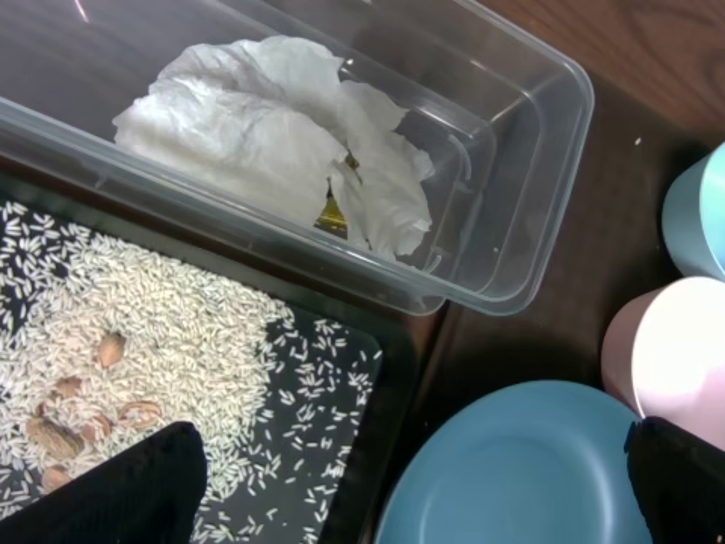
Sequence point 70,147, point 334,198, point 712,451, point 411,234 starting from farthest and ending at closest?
point 411,234 → point 334,198 → point 70,147 → point 712,451

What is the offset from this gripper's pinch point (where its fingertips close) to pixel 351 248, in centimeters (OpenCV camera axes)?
(-1.3, -4.4, 12.8)

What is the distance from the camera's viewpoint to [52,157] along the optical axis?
273 millimetres

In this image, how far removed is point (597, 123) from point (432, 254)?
0.565ft

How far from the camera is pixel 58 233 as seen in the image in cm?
27.0

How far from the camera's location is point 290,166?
0.230m

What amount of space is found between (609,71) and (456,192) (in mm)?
172

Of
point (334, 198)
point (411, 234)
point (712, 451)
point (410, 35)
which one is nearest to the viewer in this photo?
point (712, 451)

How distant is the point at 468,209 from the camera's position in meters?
0.312

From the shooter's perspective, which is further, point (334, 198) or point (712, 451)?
point (334, 198)

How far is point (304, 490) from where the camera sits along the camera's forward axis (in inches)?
11.20

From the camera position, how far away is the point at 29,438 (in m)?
0.259

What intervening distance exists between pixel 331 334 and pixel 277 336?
0.031 meters

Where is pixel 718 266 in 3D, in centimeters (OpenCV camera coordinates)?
(24.4, -0.4, 31.2)

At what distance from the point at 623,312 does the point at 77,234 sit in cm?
34.6

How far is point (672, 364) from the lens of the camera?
0.341 meters

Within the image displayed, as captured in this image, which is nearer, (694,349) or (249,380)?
(249,380)

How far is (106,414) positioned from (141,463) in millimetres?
214

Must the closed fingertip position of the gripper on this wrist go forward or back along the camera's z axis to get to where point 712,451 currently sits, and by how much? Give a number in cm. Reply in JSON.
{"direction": "back", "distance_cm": 2.6}

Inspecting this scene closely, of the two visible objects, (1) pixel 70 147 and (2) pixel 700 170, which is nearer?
(1) pixel 70 147

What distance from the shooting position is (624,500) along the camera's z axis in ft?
1.012

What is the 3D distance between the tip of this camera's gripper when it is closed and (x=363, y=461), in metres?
0.212

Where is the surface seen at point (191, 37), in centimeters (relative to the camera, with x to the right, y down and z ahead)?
(-9.9, -13.6, 29.5)

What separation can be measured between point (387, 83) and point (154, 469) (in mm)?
279

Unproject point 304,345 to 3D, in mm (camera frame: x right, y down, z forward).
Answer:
(-33, 43, 291)

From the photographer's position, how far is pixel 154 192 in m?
0.249

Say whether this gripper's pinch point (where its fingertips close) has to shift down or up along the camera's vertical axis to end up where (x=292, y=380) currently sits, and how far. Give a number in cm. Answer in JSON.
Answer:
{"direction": "down", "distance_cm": 2.8}
